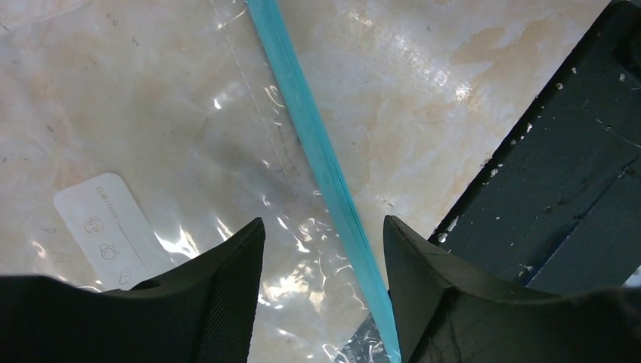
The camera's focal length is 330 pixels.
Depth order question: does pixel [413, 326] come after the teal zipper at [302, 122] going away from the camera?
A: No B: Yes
A
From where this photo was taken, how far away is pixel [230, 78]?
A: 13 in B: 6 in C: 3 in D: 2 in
B
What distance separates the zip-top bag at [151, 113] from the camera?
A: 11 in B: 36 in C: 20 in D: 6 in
D
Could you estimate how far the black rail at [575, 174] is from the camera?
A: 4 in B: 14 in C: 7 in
C
